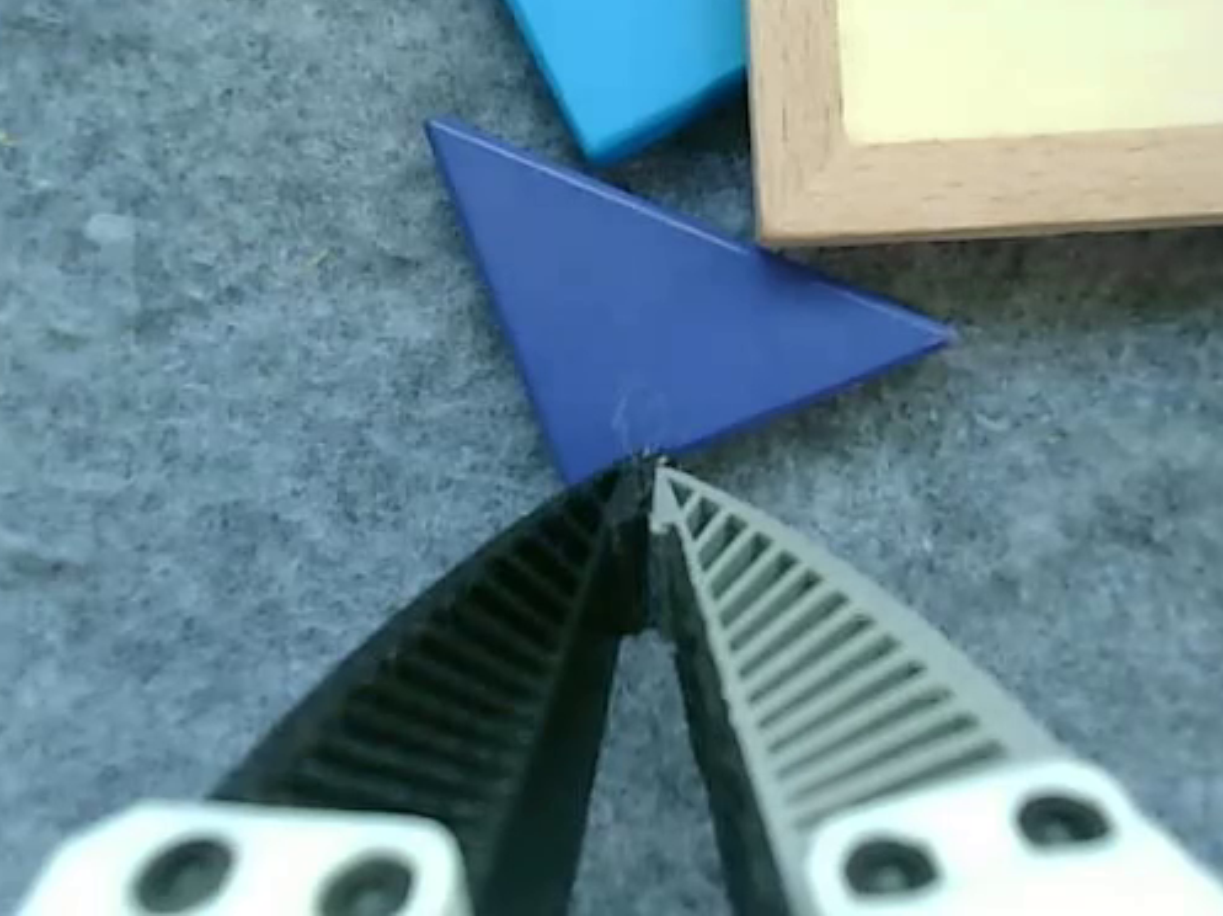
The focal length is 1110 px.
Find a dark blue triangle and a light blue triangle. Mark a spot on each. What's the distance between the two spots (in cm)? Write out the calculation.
Dark blue triangle: pixel (650, 313), depth ≈ 12.4 cm
Light blue triangle: pixel (626, 43), depth ≈ 12.7 cm
Difference in the image plane ≈ 3.1 cm
Depth difference = 12.7 - 12.4 = 0.3 cm
Distance = √(difference in the image plane² + depth difference²) = √(3.1² + 0.3²) = 3.1 cm
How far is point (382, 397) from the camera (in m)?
0.134
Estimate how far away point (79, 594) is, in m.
0.135
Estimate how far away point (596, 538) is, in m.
0.108
